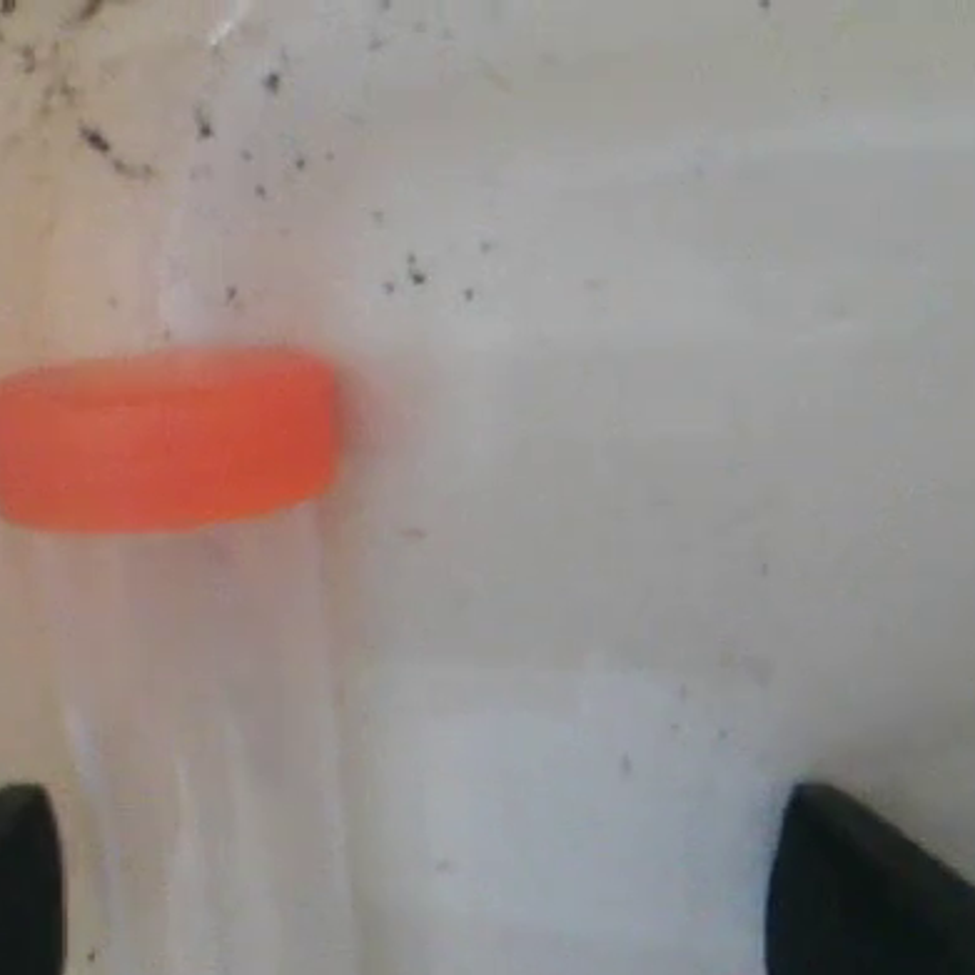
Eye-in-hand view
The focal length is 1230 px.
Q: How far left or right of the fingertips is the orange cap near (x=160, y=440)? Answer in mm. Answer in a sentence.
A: To line the gripper up with the orange cap near (x=160, y=440), it needs to move 22mm to the left.
